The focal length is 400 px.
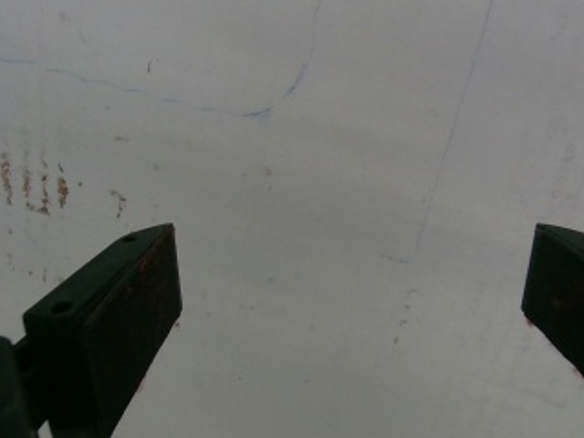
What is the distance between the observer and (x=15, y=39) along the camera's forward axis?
216 mm

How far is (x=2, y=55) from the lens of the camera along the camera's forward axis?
8.66 inches

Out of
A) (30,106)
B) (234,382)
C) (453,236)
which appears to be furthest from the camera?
(234,382)

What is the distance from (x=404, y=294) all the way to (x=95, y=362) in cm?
17.9

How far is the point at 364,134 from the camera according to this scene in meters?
0.197

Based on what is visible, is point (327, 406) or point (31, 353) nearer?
point (31, 353)

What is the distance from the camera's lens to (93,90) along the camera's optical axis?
0.711ft

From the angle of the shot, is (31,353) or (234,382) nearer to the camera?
(31,353)

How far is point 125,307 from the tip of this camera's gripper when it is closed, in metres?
0.060

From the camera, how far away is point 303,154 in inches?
8.09

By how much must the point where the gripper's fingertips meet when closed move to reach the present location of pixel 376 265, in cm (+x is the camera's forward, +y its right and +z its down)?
(10.3, 3.2, 1.9)

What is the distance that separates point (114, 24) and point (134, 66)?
0.022 meters

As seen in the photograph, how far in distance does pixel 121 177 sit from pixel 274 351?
135 mm

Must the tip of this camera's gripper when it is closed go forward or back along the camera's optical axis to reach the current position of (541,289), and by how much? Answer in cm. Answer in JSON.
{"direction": "back", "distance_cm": 2.8}

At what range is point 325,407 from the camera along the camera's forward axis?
0.248 meters

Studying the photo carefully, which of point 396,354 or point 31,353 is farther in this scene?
point 396,354

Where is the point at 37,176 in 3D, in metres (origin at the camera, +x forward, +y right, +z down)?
(0.238, -0.148, -0.025)

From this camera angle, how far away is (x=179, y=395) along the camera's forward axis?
26.6cm

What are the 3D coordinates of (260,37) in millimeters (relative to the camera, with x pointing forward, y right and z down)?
(194, -15, -88)

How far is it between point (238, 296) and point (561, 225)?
17.8 centimetres

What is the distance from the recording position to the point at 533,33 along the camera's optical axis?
0.171 m

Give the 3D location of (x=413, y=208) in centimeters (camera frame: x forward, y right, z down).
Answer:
(20.3, 6.3, -0.5)

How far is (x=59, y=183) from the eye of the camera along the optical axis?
23.7cm

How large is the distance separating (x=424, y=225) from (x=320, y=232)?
0.055 m

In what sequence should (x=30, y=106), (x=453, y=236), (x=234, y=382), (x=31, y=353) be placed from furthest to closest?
(x=234, y=382), (x=30, y=106), (x=453, y=236), (x=31, y=353)

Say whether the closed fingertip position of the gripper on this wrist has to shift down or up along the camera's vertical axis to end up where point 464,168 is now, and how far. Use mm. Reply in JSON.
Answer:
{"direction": "up", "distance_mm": 31}

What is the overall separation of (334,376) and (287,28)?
19.6 centimetres
